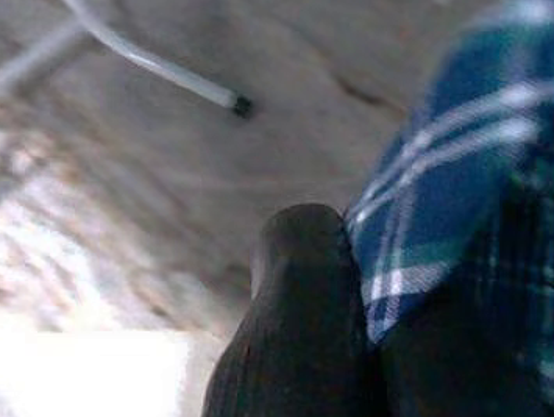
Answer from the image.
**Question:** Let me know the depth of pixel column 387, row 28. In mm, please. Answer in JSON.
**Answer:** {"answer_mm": 930}

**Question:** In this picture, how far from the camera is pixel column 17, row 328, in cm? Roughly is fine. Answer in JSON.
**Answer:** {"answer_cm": 79}

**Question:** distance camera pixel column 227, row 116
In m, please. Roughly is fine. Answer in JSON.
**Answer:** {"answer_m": 0.89}

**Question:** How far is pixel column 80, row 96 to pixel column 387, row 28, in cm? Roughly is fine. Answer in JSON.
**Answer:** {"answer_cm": 46}

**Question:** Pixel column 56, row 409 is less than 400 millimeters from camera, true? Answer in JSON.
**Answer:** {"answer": false}

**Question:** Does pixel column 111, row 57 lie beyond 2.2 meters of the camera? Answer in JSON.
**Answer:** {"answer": false}

